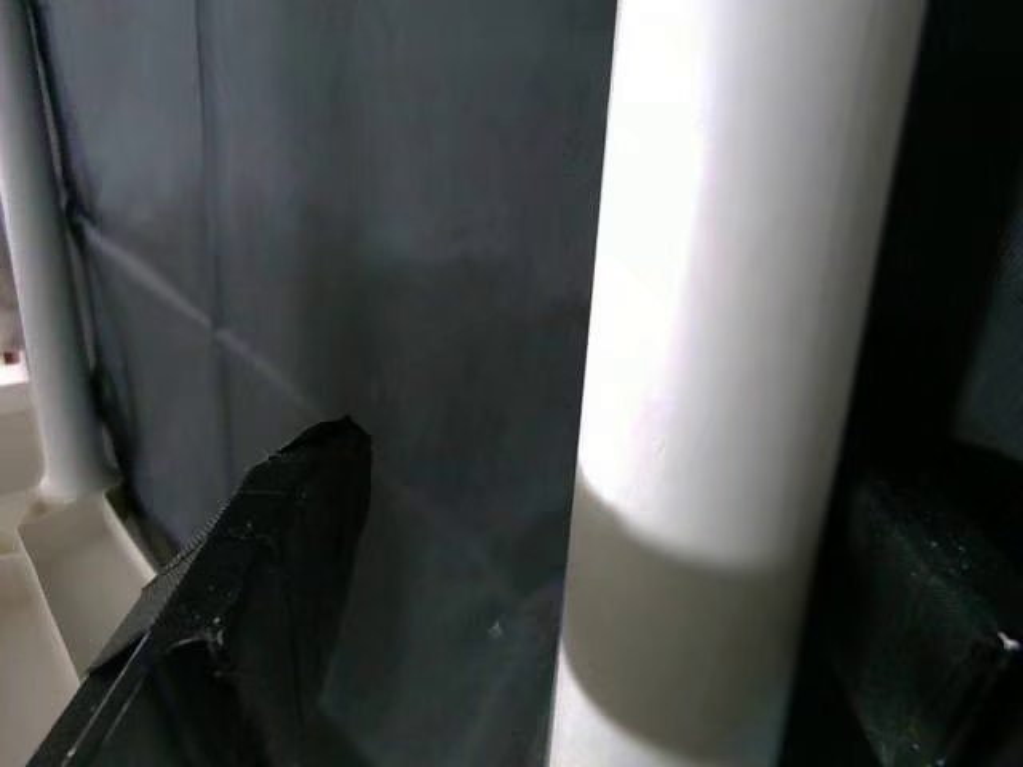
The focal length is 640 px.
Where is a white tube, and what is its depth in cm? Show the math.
Pixel: (755, 360)
Edge pixels: (587, 369), (848, 393)
Size in the image = √((848 - 587)² + (393 - 369)²) = 262 px
Real size ≈ 3.0 cm
Depth = focal length × real size / size in the image = 640 × 3.0 / 262 = 7.3 cm
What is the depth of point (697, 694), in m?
0.075
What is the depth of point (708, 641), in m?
0.073
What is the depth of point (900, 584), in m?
0.067
